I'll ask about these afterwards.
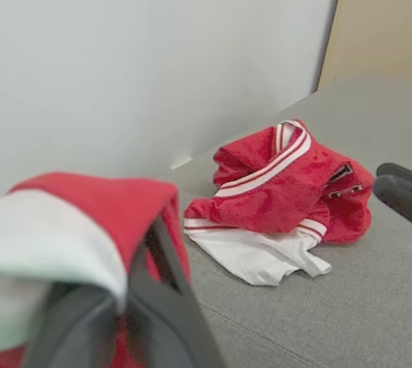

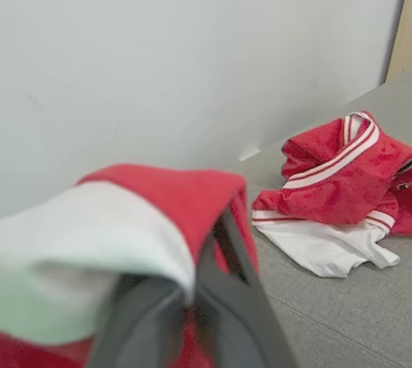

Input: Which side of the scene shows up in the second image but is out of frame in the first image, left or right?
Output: Left
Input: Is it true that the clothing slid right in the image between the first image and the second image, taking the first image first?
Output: Yes
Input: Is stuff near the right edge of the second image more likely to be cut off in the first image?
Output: No
